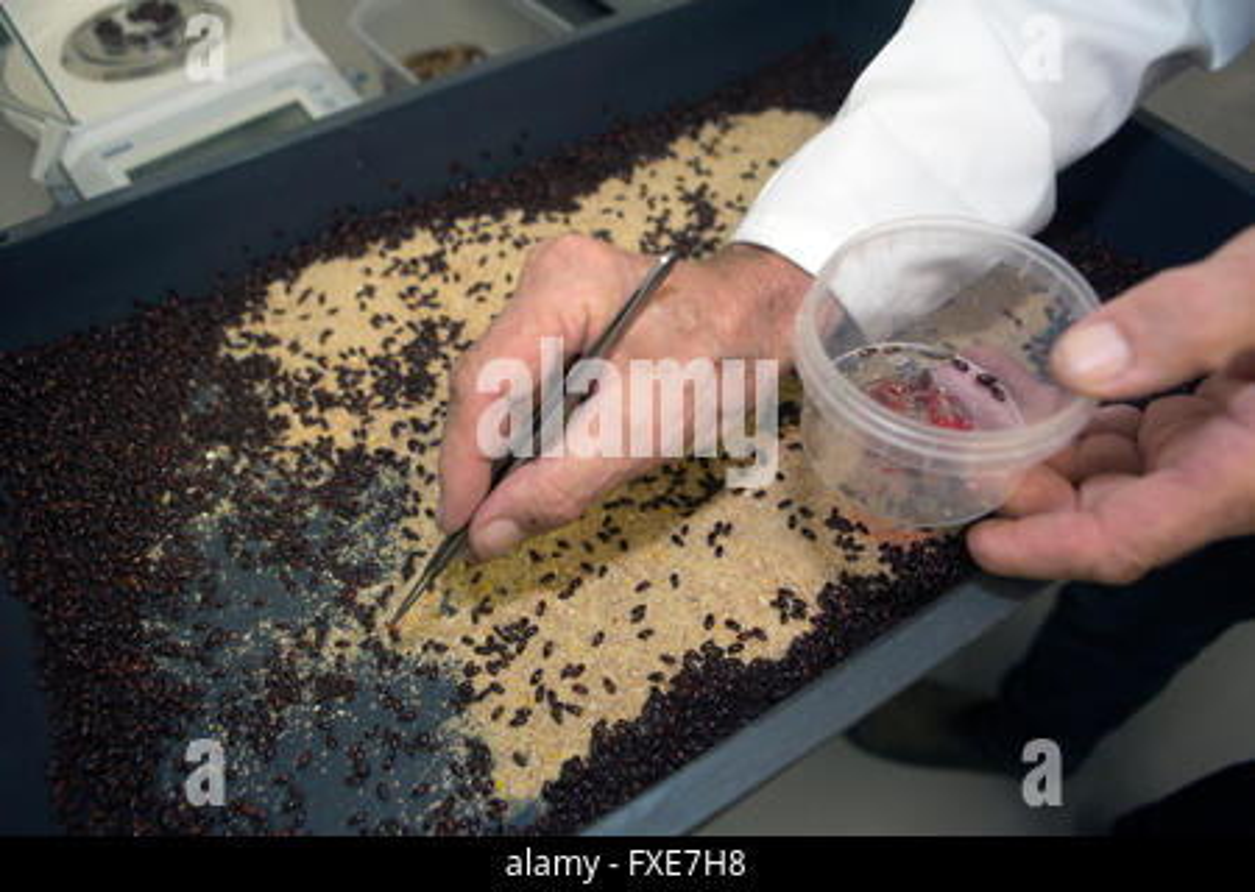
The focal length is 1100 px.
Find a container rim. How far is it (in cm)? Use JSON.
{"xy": [918, 430], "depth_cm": 24.0}
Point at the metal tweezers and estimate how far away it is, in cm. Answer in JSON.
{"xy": [542, 425], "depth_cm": 29.5}
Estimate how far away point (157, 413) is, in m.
0.352
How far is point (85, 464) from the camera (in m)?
0.339
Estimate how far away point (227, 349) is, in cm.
37.1
